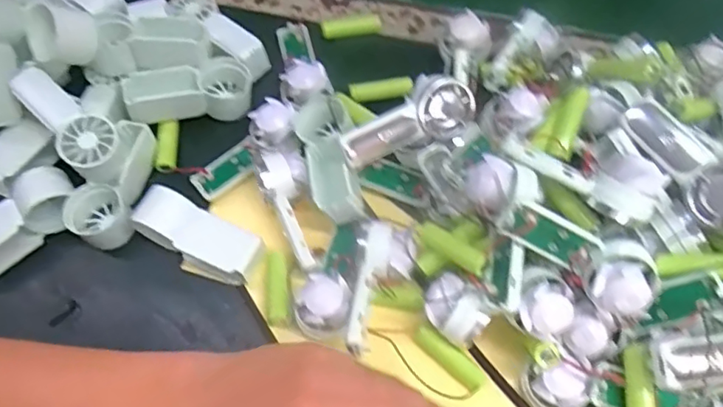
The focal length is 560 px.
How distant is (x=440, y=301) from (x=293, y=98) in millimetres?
194

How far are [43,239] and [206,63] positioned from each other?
0.179m

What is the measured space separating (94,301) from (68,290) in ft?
0.072

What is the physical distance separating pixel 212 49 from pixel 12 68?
0.464 ft

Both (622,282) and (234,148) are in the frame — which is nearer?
(622,282)

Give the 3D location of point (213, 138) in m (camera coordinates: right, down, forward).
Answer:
(-0.117, -0.051, 0.447)

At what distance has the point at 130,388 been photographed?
30.4 centimetres

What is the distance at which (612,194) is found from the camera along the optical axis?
1.072 feet

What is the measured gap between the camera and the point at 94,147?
1.272ft

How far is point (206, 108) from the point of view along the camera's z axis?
0.445 m

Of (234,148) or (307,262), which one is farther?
(234,148)

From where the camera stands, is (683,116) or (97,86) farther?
(97,86)

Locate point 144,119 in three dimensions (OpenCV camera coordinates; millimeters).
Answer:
(-165, -64, 429)

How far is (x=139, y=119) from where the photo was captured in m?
0.426

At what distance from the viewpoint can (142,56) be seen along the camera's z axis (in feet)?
1.402

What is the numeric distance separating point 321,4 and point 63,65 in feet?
0.736

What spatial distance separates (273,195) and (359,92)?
0.115 meters

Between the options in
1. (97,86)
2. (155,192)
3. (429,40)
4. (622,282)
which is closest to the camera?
(622,282)

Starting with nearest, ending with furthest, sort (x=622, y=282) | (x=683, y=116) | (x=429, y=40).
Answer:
(x=622, y=282) → (x=683, y=116) → (x=429, y=40)

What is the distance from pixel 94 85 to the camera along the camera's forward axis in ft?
1.438

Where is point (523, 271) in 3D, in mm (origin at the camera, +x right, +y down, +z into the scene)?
(96, 40, 333)

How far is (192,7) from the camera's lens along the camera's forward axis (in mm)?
474

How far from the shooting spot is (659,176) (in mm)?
323
